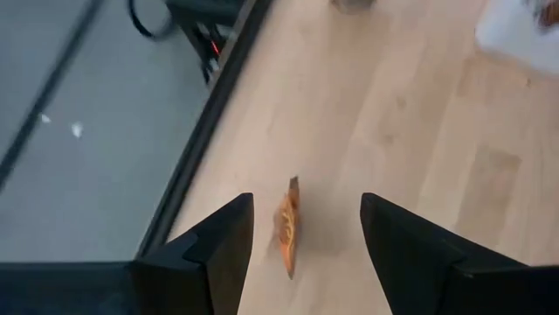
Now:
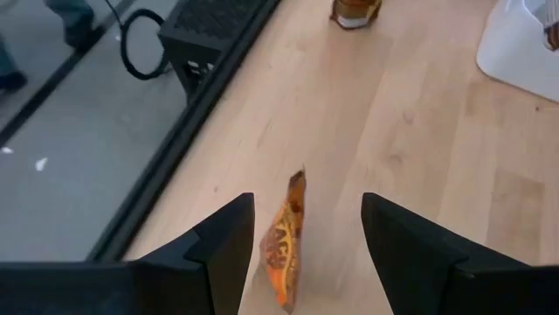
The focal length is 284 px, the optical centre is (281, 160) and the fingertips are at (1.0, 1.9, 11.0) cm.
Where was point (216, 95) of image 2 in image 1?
[231, 82]
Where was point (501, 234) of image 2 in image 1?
[474, 203]
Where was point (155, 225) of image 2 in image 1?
[188, 210]
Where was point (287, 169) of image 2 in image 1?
[293, 154]
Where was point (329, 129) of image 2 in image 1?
[329, 116]
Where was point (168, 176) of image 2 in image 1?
[195, 166]
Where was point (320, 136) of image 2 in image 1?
[321, 122]
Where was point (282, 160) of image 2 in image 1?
[288, 147]
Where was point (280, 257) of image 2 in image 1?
[286, 236]
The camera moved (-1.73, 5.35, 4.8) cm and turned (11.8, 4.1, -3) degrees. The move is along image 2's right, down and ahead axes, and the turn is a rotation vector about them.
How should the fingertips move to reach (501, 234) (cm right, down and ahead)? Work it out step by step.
In image 1: (474, 203)
Lens distortion: small
With the camera's turn undone = (474, 203) rotated by (-11.8, -4.1, 3) degrees = (451, 272)
Shift in x = 451 − 501 = -50 px
Pixels from centre = 451 − 281 = 170 px
Depth = (focal length × move right − pixels from centre × move ahead) / shift = (284 × (-1.73) − 170 × 4.8) / (-50) = (-491.32 − 816) / (-50) = -1307.32 / (-50) = 26.1 cm
Right of the camera ≈ 20.5 cm
Down from the camera ≈ 7.0 cm
Offset = (right, down, depth) − fingertips = (20.5, 7.0, 26.1) − (1.0, 1.9, 11.0) = (19.5, 5.1, 15.1) cm
If I closed now, would that point be between the fingertips? no
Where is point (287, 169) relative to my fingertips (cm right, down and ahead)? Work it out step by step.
In image 1: (293, 154)
Lens distortion: small
With the camera's turn undone = (293, 154) rotated by (-11.8, -4.1, 3) degrees = (271, 213)
Shift in y = 213 − 169 = 44 px
Pixels from centre = 213 − 160 = 53 px
Depth = (focal length × move down − pixels from centre × move ahead) / shift = (284 × 5.35 − 53 × 4.8) / 44 = (1519.4 − 254.4) / 44 = 1265 / 44 = 28.8 cm
Right of the camera = (x − centre x) × depth / focal length = (287 − 281) × 28.8 / 284 = 0.6 cm
Down from the camera = (y − centre y) × depth / focal length = (169 − 160) × 28.8 / 284 = 0.9 cm
Offset = (right, down, depth) − fingertips = (0.6, 0.9, 28.8) − (1.0, 1.9, 11.0) = (-0.4, -1.0, 17.8) cm
If I closed now, would that point be between the fingertips? no
